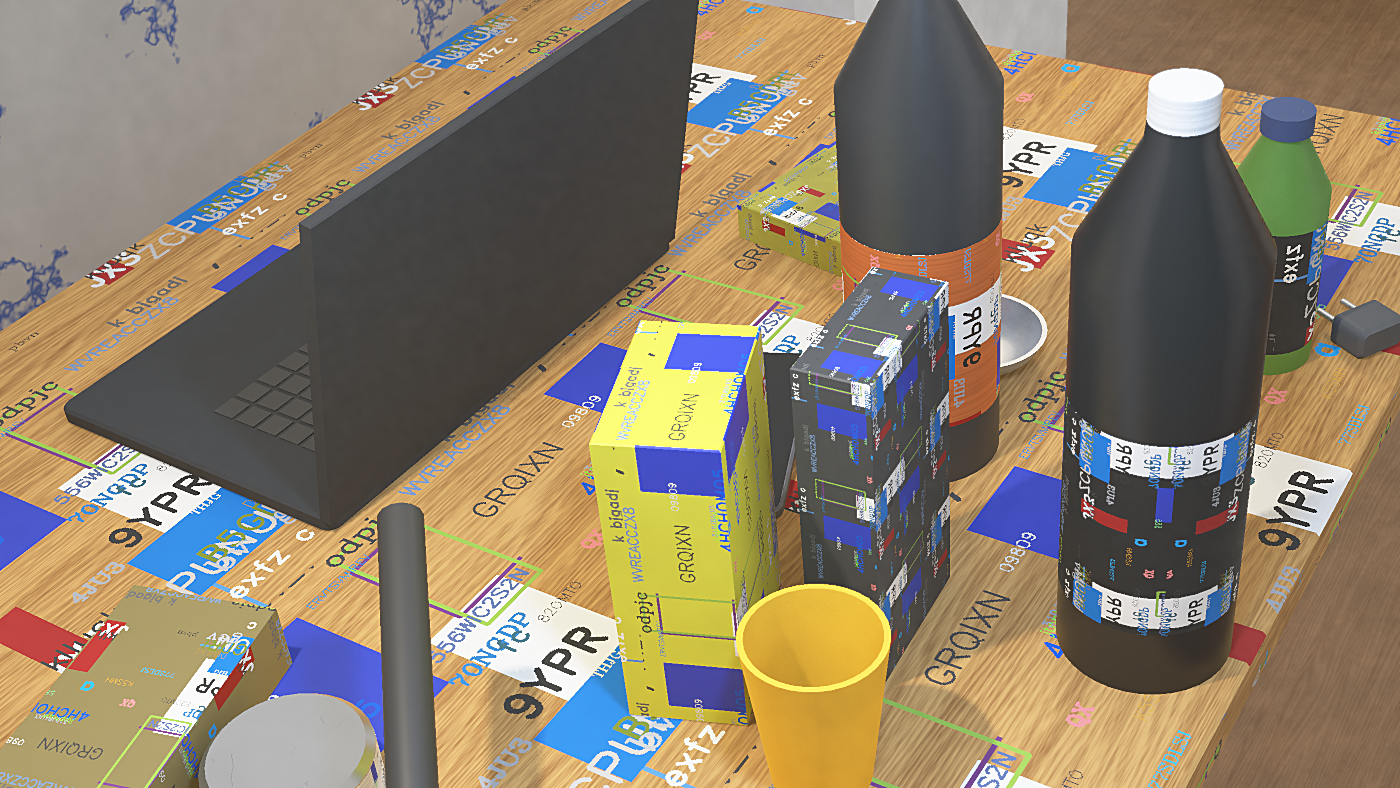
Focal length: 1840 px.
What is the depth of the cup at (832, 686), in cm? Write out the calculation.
Real span ≈ 6.1 cm
Endpoints: (747, 686), (884, 686)
Span in the image = 884 - 747 = 137 px
Depth = focal length × real span / span in the image = 1840 × 6.1 / 137 = 81.9 cm
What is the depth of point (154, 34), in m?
1.321
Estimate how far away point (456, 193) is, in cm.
101.2
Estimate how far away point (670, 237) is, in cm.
127.5
